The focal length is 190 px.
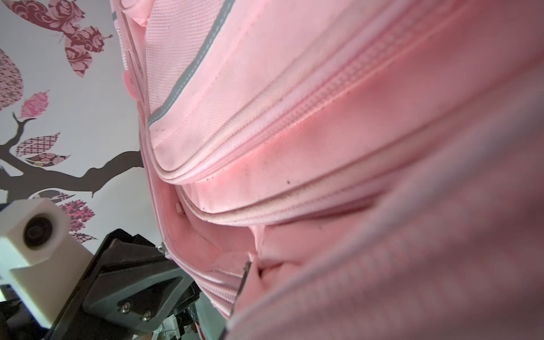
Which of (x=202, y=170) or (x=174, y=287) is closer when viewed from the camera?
(x=202, y=170)

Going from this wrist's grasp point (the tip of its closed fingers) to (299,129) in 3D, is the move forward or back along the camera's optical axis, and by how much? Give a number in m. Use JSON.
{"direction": "back", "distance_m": 0.028}

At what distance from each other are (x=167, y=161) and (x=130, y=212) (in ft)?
2.07

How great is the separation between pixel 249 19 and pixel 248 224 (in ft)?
0.27

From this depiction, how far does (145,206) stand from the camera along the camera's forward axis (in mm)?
644

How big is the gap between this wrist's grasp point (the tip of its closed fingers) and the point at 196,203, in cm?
6.6

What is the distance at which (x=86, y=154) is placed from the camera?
53.3 cm

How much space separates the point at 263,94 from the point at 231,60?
23 millimetres

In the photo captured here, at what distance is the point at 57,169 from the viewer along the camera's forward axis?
0.50m

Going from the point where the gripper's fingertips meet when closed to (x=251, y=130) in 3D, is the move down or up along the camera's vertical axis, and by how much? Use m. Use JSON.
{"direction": "up", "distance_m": 0.064}

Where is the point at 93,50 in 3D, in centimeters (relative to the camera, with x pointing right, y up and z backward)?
(-47.1, 29.2, -51.9)

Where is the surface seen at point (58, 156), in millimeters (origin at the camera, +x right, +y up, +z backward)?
(-546, 20, -500)

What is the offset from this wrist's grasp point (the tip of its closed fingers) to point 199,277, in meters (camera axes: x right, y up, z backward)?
(-0.047, -0.016, -0.027)

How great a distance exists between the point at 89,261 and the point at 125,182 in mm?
520

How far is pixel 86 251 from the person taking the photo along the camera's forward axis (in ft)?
0.55

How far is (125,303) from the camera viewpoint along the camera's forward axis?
154 millimetres

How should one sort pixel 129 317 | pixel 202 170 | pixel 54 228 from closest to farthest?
1. pixel 202 170
2. pixel 54 228
3. pixel 129 317

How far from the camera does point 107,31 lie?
53.2cm

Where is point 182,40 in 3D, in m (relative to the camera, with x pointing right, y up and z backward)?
(-0.044, 0.061, -0.101)

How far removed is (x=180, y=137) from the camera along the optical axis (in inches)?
4.65

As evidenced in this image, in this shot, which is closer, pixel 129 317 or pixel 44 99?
pixel 129 317

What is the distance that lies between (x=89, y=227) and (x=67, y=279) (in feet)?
1.81

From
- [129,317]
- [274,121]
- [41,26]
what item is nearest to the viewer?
[274,121]

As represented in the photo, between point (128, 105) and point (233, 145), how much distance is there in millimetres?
663

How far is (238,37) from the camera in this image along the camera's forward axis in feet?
0.24

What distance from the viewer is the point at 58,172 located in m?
0.50

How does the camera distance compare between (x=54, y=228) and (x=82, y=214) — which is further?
(x=82, y=214)
